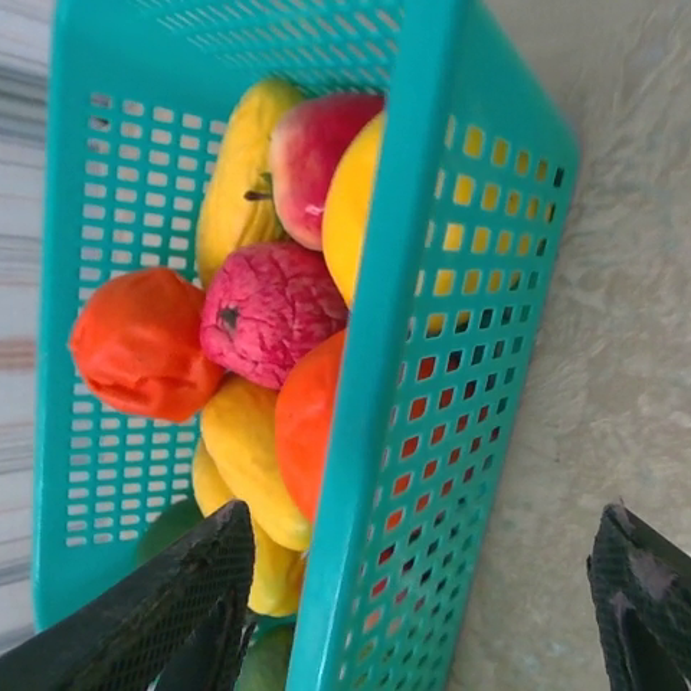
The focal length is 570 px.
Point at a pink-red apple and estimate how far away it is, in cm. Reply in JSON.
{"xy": [311, 137], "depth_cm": 21.1}
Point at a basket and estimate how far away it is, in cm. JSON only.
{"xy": [477, 173], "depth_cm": 12.9}
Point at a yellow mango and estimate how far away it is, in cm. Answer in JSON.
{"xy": [238, 418], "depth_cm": 25.3}
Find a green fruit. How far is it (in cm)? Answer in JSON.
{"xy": [183, 514], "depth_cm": 32.4}
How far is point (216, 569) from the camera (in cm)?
8.2
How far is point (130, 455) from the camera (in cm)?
33.1
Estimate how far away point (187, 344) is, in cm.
25.5
